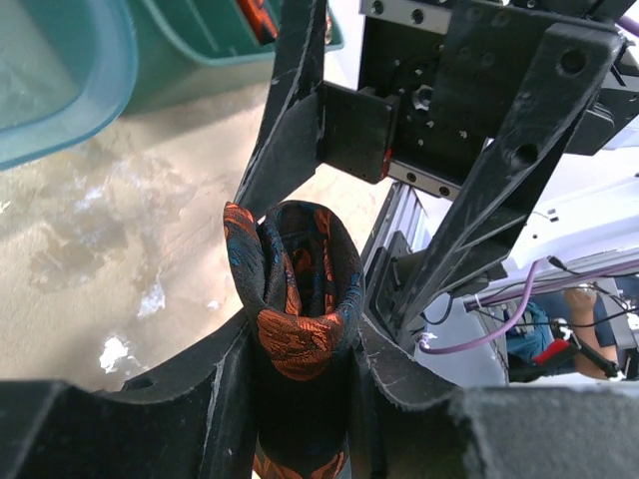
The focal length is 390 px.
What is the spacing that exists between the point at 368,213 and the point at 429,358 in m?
0.231

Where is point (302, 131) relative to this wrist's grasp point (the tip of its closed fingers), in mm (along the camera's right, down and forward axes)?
(-4, -82, 54)

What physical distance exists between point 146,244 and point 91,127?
10.8 cm

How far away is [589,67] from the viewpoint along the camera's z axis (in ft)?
0.411

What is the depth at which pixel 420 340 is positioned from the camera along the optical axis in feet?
1.815

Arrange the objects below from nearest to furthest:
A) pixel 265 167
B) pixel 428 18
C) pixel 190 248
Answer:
1. pixel 428 18
2. pixel 265 167
3. pixel 190 248

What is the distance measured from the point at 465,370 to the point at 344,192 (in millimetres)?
409

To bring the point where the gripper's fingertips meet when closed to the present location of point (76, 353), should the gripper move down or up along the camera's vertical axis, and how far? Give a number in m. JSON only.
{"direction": "down", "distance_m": 0.031}

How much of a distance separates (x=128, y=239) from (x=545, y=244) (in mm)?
415

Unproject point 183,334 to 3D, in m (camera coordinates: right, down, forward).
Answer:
(-0.090, 0.058, 0.246)

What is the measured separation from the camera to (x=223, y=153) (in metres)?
0.335

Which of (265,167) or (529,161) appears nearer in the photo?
(529,161)

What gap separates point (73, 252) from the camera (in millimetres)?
205

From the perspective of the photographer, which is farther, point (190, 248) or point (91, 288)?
point (190, 248)

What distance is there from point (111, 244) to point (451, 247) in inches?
7.41

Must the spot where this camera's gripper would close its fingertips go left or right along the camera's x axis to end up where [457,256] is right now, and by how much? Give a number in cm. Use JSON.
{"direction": "right", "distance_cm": 6.6}

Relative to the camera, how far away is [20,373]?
6.68 inches

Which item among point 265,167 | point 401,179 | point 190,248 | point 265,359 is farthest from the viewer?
point 190,248

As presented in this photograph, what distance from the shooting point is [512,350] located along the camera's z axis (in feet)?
4.175

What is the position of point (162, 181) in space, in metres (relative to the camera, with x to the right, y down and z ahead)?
(-0.114, -0.043, 0.270)

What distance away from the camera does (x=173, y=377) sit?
74mm

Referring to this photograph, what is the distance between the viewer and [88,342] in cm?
19.7

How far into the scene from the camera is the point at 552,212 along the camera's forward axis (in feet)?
1.404

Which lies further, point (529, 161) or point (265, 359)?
point (529, 161)

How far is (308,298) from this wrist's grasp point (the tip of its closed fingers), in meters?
0.026

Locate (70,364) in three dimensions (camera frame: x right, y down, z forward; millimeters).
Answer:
(-124, 59, 187)

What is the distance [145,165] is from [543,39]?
0.775 feet
